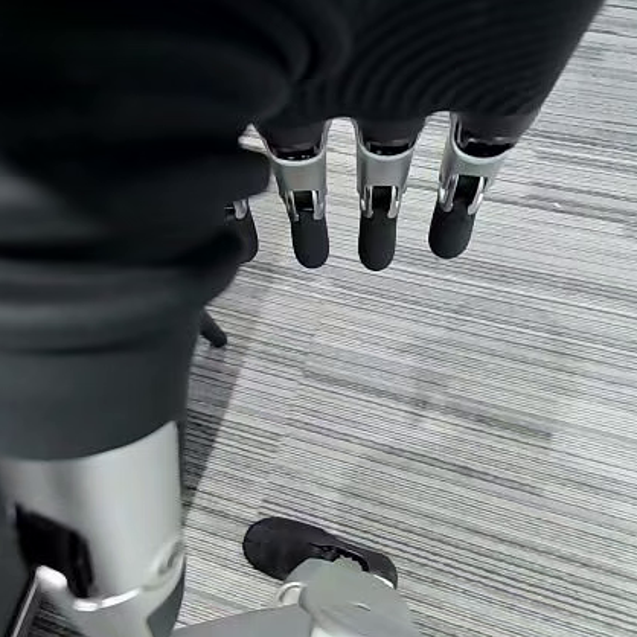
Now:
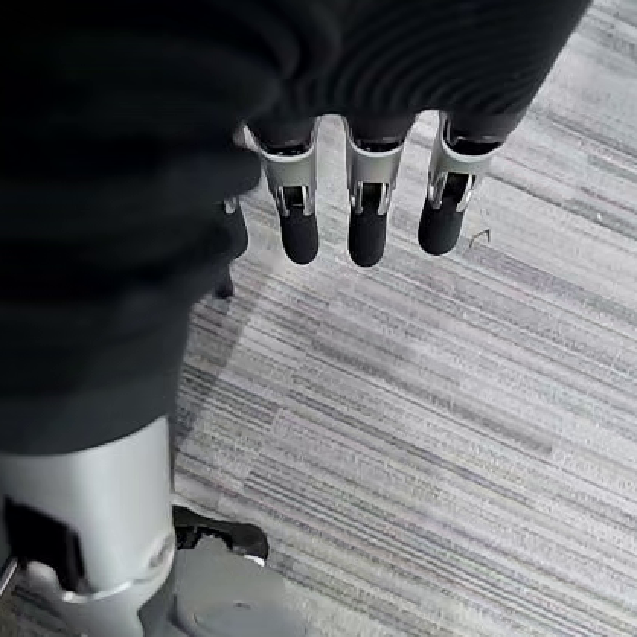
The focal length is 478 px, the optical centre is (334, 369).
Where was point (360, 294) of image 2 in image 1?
[341, 321]
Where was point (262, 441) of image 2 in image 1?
[270, 469]
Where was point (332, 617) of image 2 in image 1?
hidden
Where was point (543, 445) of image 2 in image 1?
[541, 432]
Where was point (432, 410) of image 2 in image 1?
[424, 416]
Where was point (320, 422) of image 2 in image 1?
[320, 445]
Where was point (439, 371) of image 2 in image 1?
[425, 377]
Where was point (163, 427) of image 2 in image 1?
on the gripper
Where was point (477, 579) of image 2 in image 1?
[497, 576]
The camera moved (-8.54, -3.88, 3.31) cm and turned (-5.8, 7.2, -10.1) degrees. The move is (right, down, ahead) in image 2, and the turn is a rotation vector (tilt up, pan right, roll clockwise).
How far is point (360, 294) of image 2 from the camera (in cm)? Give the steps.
Same point in image 1: (341, 321)
Lens distortion: small
Without the rotation = (341, 321) rotated by (5.8, -7.2, 10.1) degrees = (293, 268)
Parallax in x = 293 - 360 = -67 px
Pixels from centre = 293 - 334 = -41 px
Depth = (focal length * move right - pixels from centre * move ahead) / parallax = (478 * (-8.54) - (-41) * 3.31) / (-67) = (-4082.12 - (-135.71)) / (-67) = -3946.41 / (-67) = 58.9 cm
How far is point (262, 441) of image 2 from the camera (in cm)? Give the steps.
Same point in image 1: (270, 469)
Lens distortion: small
Without the rotation = (270, 469) rotated by (5.8, -7.2, 10.1) degrees = (196, 403)
Parallax in x = 196 - 262 = -66 px
Pixels from centre = 196 - 334 = -138 px
Depth = (focal length * move right - pixels from centre * move ahead) / parallax = (478 * (-8.54) - (-138) * 3.31) / (-66) = (-4082.12 - (-456.78)) / (-66) = -3625.34 / (-66) = 54.9 cm
